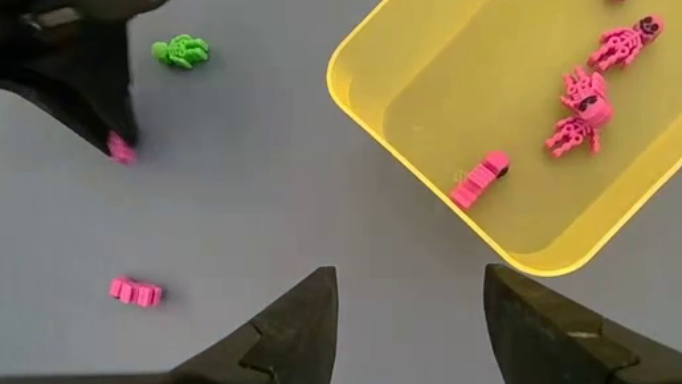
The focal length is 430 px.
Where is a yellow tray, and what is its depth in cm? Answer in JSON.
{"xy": [448, 66], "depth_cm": 23.2}
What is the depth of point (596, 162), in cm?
20.7
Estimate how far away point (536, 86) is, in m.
0.220
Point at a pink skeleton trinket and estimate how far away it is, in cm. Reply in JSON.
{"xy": [623, 41], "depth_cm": 20.3}
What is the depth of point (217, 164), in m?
0.259
